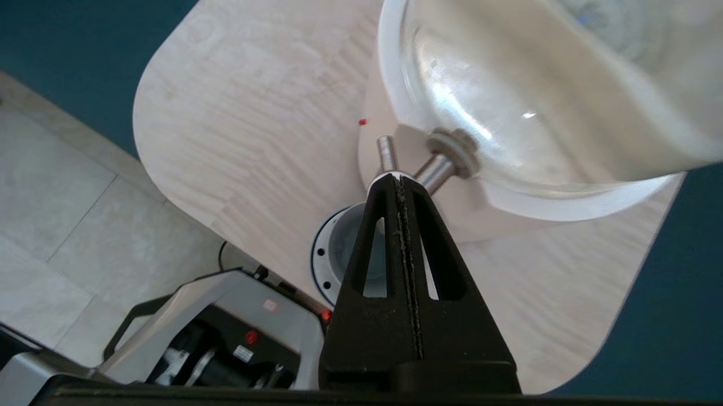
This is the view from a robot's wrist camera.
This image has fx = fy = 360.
Measured from the camera, the spot at pixel <49, 339> is 112.1 centimeters away.
Measured from the camera, the tap at pixel <387, 152> is 16.8 centimeters away.
Measured from the camera, the spot at pixel <28, 382> is 42.5 centimeters away.
Measured from the camera, the spot at pixel <291, 115> is 45.3 centimeters away.
Measured from the camera, the spot at pixel <452, 94> is 20.4 centimeters away.
Measured from the camera, the spot at pixel <183, 223> is 118.1 centimeters away.
